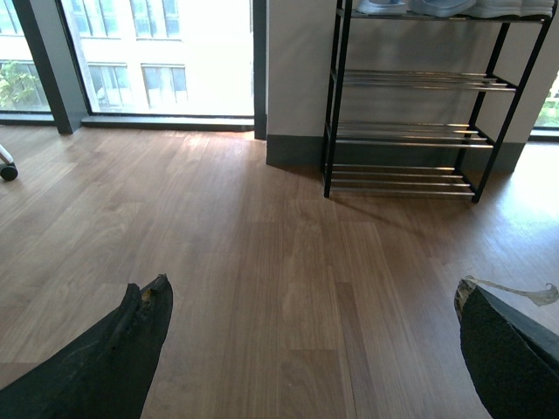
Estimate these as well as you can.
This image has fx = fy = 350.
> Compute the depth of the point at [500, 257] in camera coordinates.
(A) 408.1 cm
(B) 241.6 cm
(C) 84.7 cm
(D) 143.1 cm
C
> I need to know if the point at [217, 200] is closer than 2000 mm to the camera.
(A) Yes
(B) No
A
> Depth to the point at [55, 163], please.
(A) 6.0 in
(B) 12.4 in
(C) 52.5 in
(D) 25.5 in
C
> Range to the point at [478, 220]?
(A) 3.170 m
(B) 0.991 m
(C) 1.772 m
B
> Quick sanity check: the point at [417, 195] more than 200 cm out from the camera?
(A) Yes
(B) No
B
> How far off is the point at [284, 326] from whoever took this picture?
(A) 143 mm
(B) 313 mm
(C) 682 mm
C
